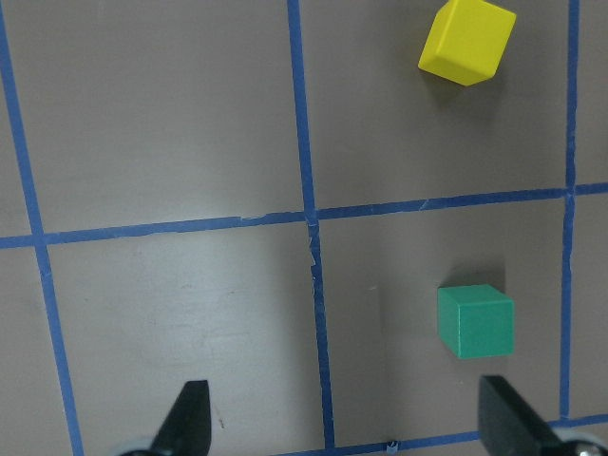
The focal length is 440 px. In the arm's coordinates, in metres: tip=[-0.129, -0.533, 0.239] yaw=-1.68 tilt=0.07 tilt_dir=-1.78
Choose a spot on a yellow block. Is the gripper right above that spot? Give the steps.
Yellow block: pixel (469, 33)
Spot straight below the gripper: (303, 261)
Offset right in the picture ≈ 0.126 m
Offset up in the picture ≈ 0.181 m
Picture right, in the arm's axes = (cos(yaw), sin(yaw)) = (cos(-1.68), sin(-1.68)) = (-0.109, -0.994)
Picture up, in the arm's axes = (-sin(yaw), cos(yaw)) = (0.994, -0.109)
Move = offset right * picture right + offset up * picture up = 0.126 * (-0.109, -0.994) + 0.181 * (0.994, -0.109) = (0.166, -0.145) m
Target = tip + move = (-0.129, -0.533) + (0.166, -0.145) = (0.037, -0.678) m
Distance to move = sqrt(0.166^2 + (-0.145)^2) = 0.220 m
Lined up (within 0.02 m)? 0.220 >= 0.02, so no
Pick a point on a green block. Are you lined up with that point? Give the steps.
Green block: pixel (476, 320)
Spot straight below the gripper: (303, 261)
Offset right in the picture ≈ 0.140 m
Offset up in the picture ≈ -0.046 m
Picture right, in the arm's axes = (cos(yaw), sin(yaw)) = (cos(-1.68), sin(-1.68)) = (-0.109, -0.994)
Picture up, in the arm's axes = (-sin(yaw), cos(yaw)) = (0.994, -0.109)
Move = offset right * picture right + offset up * picture up = 0.140 * (-0.109, -0.994) + (-0.046) * (0.994, -0.109) = (-0.061, -0.134) m
Target = tip + move = (-0.129, -0.533) + (-0.061, -0.134) = (-0.190, -0.667) m
Distance to move = sqrt((-0.061)^2 + (-0.134)^2) = 0.147 m
Lined up (within 0.02 m)? 0.147 >= 0.02, so no
